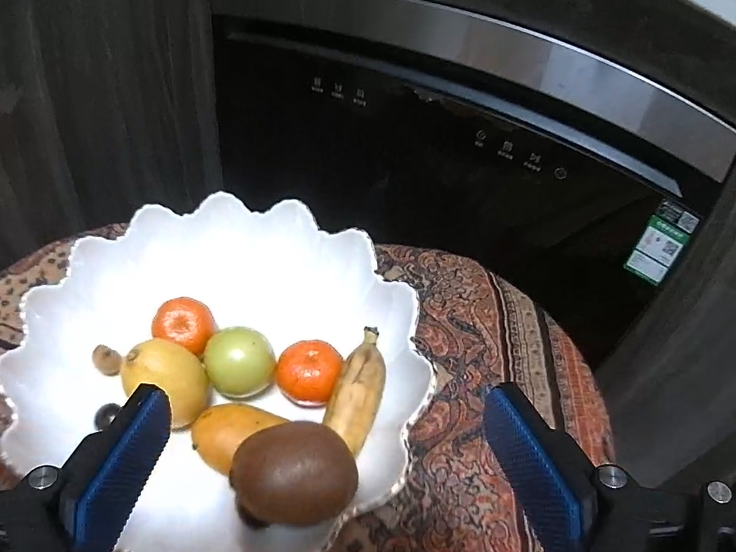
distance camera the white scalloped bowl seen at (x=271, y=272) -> 0.346 m
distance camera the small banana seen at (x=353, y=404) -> 0.245 m
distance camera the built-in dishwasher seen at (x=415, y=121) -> 0.409 m
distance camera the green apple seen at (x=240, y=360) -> 0.263 m
